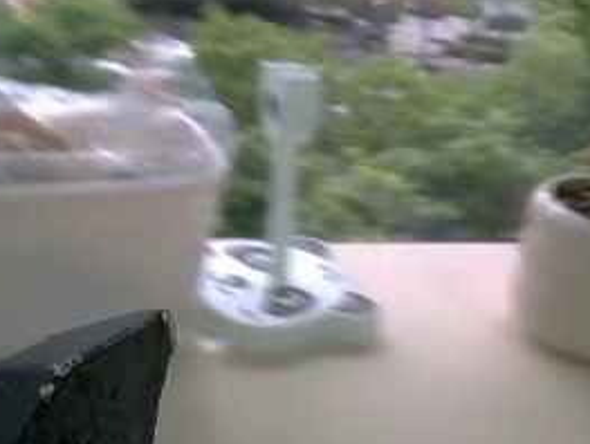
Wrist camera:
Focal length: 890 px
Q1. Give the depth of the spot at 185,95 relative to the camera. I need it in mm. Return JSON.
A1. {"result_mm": 488}

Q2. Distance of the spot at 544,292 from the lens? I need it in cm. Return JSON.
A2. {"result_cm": 51.3}

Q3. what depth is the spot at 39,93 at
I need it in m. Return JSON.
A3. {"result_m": 0.467}

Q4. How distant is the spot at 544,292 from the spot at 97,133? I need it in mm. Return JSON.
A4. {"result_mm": 266}

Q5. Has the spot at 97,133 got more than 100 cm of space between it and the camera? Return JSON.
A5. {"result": false}

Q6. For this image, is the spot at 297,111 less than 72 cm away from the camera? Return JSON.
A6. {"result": true}

